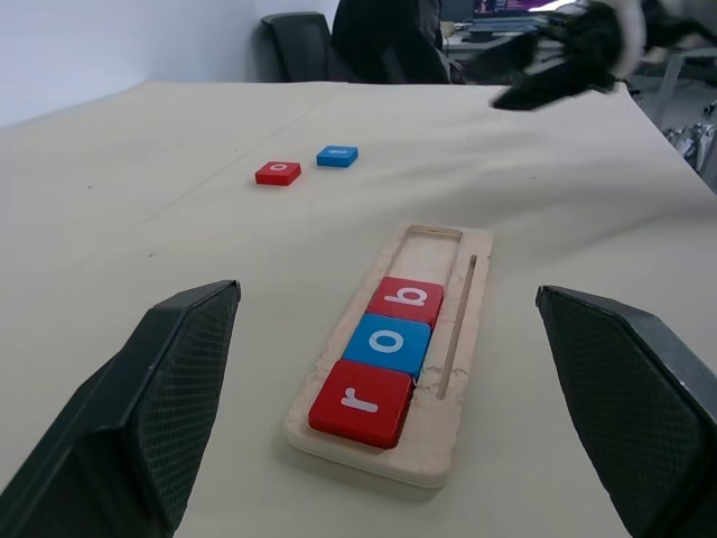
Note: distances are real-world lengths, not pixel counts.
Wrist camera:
Operator: The point at (501,98) from the point at (371,481), distance? No need to be exact.
Robot: 0.31 metres
Operator: Is the point at (371,481) in excess of 0.06 metres from the lens? (Y/N)
Robot: Y
Operator: how far apart the point at (521,230) and the point at (454,332)
No need to be exact.
Robot: 0.13 metres
Operator: between the point at (501,98) and the point at (621,446) which is further from camera
Robot: the point at (501,98)
Operator: Depth of the point at (521,230) from the viewer? No need to be exact.
Robot: 0.29 metres
Operator: Determine whether the point at (548,46) or the point at (454,332) is closer to the camera.
Robot: the point at (454,332)
Operator: How much distance separates the camera from the point at (407,216)? No need to be exact.
Robot: 0.31 metres
